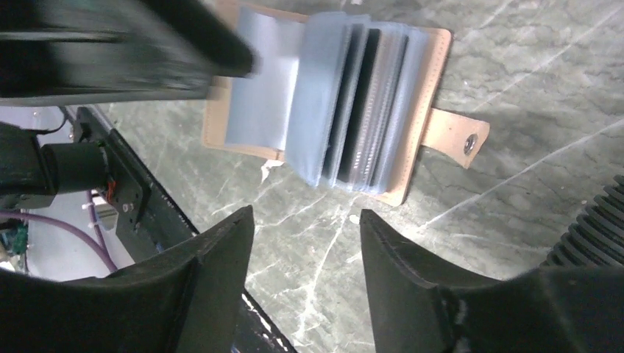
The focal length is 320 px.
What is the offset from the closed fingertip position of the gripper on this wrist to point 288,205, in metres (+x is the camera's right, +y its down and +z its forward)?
(-0.017, 0.006, 0.106)

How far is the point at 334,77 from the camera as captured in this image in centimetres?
17.7

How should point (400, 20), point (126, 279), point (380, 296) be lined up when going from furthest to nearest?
point (400, 20), point (380, 296), point (126, 279)

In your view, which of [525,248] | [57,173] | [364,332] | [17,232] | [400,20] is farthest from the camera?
[17,232]

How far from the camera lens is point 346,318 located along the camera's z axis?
23.5 cm

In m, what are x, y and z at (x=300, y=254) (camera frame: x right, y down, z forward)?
(-0.014, 0.063, 0.254)

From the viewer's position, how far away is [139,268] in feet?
0.260

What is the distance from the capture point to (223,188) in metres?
0.300

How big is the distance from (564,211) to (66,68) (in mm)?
226

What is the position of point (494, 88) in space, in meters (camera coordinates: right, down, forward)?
(0.090, -0.044, 0.163)

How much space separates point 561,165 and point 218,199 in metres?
0.264

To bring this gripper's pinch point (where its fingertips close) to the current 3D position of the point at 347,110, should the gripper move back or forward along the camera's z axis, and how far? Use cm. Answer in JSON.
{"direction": "forward", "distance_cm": 3.2}

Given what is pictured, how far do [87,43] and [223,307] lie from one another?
10.9 cm

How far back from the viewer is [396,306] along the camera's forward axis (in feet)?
0.261

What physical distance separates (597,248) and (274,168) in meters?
0.201

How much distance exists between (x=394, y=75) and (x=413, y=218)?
0.283 feet

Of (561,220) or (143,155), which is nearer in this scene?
(561,220)

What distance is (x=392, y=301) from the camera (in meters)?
0.084

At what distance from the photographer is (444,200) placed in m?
0.184

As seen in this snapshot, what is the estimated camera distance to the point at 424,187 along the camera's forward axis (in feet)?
0.625

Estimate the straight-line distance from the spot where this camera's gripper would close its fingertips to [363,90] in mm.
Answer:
81

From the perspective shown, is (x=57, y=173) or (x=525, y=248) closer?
(x=525, y=248)

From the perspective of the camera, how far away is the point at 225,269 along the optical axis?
4.14 inches

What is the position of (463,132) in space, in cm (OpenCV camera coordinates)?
(7.9, -2.3, 17.2)

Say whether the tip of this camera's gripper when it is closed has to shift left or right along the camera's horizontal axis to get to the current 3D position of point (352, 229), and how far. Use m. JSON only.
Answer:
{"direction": "right", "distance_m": 0.030}

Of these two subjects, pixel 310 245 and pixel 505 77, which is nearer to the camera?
pixel 505 77
